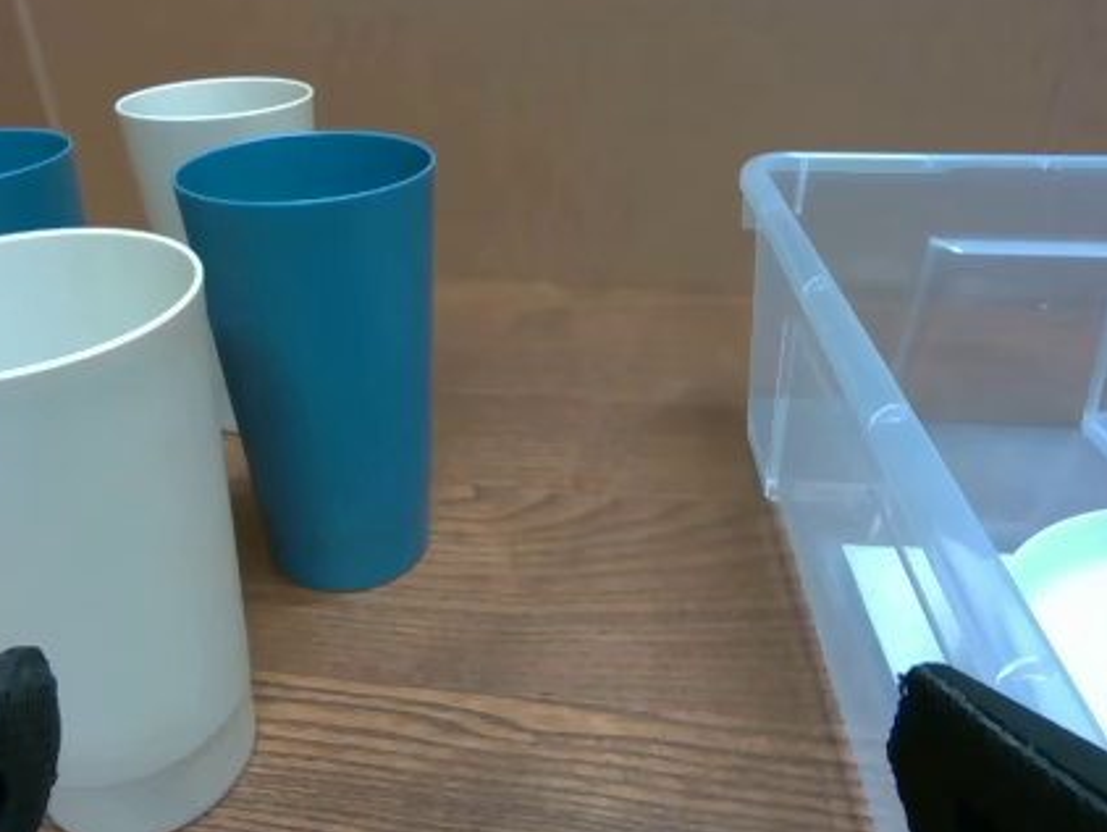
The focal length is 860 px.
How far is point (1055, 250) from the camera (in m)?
0.392
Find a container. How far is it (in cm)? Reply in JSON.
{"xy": [1037, 358], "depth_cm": 41.7}
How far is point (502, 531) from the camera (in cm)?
38.0
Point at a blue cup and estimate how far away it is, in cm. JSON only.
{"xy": [308, 203], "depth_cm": 25.5}
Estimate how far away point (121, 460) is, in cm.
19.1
